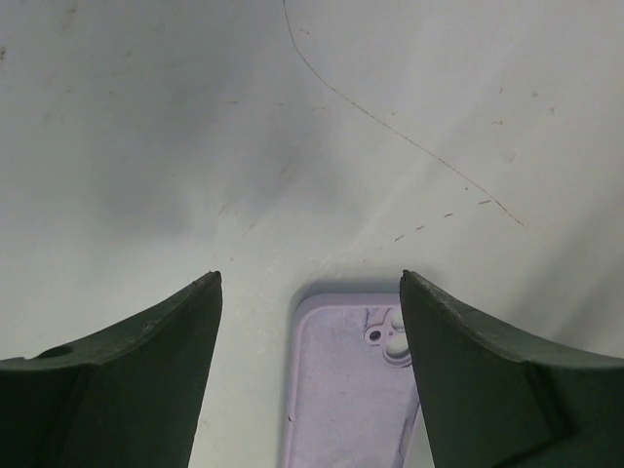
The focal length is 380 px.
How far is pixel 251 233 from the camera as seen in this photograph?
6.88 inches

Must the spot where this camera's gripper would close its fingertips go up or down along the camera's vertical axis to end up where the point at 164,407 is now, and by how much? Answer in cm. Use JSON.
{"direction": "down", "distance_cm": 2.5}

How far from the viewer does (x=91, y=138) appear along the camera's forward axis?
15.0cm

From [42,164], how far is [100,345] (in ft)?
0.356

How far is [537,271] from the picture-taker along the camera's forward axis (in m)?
0.211

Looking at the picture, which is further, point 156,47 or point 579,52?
point 579,52

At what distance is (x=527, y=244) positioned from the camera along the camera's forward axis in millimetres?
202

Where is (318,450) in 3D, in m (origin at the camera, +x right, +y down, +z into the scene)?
(0.003, 0.137, 0.234)

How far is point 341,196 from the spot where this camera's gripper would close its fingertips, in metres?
0.045

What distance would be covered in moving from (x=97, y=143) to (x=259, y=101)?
0.067 meters

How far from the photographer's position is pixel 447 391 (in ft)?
0.324

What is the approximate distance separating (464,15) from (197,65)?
0.360 feet

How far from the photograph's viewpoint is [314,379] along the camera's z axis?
214mm

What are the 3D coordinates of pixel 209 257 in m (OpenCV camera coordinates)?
(-0.048, 0.012, 0.176)

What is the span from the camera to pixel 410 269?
196mm

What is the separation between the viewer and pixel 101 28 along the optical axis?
0.450ft

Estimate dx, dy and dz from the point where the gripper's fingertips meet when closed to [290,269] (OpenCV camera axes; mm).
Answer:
(-10, 1, 36)

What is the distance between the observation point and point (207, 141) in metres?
0.157

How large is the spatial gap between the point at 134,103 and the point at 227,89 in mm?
37

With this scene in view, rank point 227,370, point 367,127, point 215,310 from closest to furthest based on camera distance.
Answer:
point 215,310 → point 367,127 → point 227,370

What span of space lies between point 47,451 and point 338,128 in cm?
14.2

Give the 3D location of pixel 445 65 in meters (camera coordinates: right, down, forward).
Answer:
(0.056, -0.070, 0.162)

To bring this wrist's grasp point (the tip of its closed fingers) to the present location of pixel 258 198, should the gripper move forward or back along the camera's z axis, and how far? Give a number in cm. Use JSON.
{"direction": "forward", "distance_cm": 2.0}

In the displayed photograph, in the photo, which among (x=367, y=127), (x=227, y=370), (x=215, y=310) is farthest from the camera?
(x=227, y=370)

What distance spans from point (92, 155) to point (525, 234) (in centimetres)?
20.9

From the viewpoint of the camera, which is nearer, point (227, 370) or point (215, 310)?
point (215, 310)

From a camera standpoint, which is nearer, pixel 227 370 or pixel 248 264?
pixel 248 264
